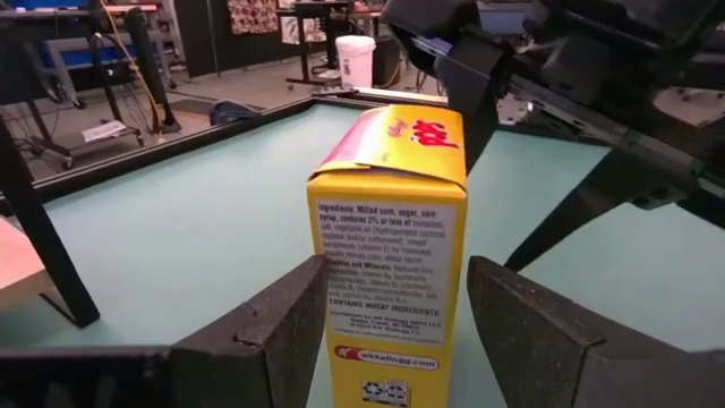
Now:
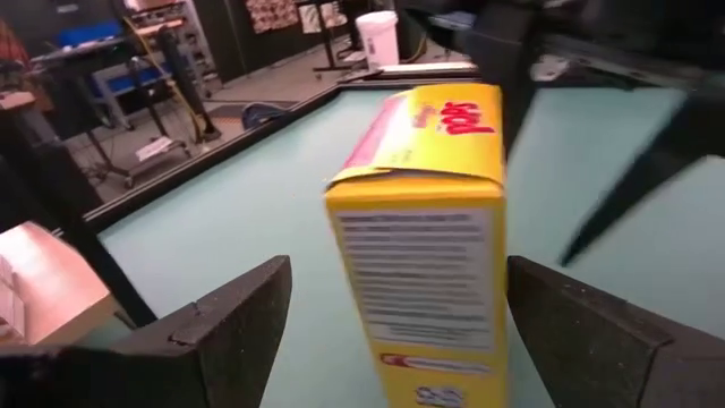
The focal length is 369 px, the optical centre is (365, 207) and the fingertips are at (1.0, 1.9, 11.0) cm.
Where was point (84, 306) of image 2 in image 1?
[11, 280]
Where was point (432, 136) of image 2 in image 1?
[406, 144]
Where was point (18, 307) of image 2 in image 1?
out of view
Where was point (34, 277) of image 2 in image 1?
out of view
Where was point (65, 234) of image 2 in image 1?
[7, 200]
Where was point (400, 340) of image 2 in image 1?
[357, 332]
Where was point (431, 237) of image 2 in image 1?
[400, 230]
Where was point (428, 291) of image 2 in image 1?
[390, 284]
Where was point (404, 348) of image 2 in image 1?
[360, 341]
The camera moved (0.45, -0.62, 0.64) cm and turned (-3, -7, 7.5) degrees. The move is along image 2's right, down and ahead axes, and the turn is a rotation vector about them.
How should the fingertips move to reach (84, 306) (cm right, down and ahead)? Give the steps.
In image 1: (11, 280)
Lens distortion: small
With the camera's turn undone = (11, 280) rotated by (3, 7, -7.5) degrees = (101, 292)
Disparity in x = 101 - 84 = 17 px
Pixels from centre = 101 - 365 = -264 px
Depth = (focal length * move right - pixels from centre * move ahead) / disparity = (369 * 0.45 - (-264) * 0.64) / 17 = (166.05 - (-168.96)) / 17 = 335.01 / 17 = 19.7 cm
Right of the camera ~ -15.3 cm
Down from the camera ~ 5.4 cm
From the fingertips = (right, down, depth) - fingertips = (-15.3, 5.4, 19.7) - (1.0, 1.9, 11.0) = (-16.3, 3.5, 8.7) cm
Is that point where the fingertips would close? no
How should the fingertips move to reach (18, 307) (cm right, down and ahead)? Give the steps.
In image 1: out of view, so can't triangulate
Depth by eye ~ 19.4 cm
Right of the camera ~ -18.5 cm
Down from the camera ~ 5.3 cm
From the fingertips = (right, down, depth) - fingertips = (-18.5, 5.3, 19.4) - (1.0, 1.9, 11.0) = (-19.5, 3.4, 8.4) cm
Is that point where the fingertips would close? no
